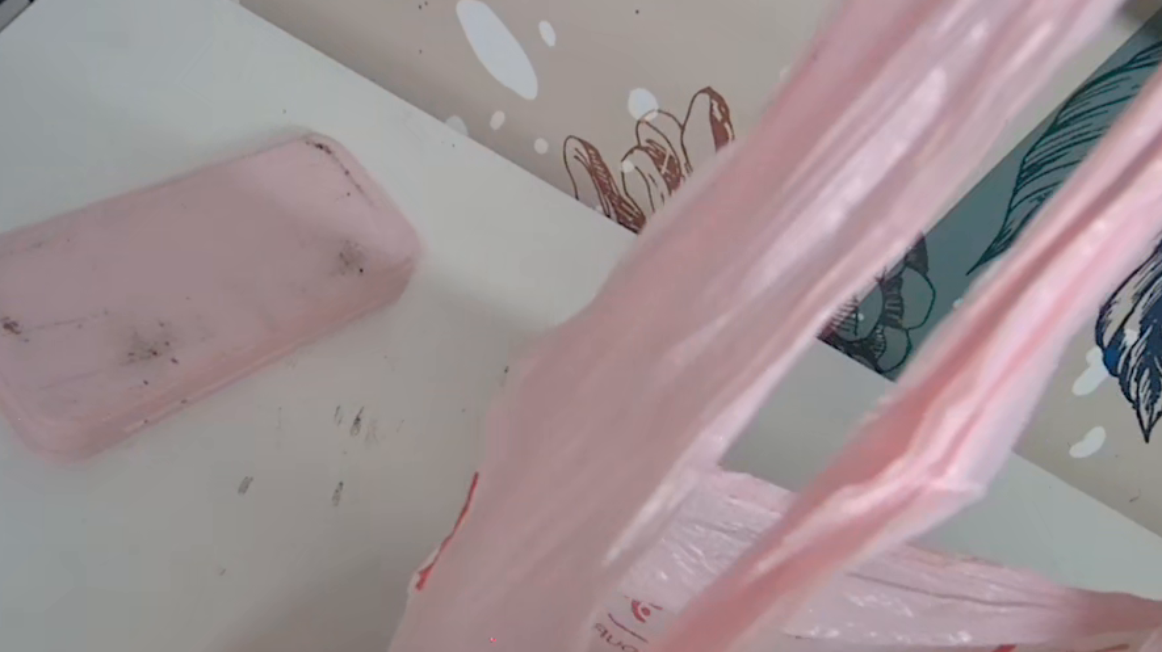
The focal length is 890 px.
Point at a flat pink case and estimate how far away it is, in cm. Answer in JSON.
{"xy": [173, 290], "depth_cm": 37.7}
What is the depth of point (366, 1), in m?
0.521
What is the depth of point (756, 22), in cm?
48.2
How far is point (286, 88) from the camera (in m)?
0.504
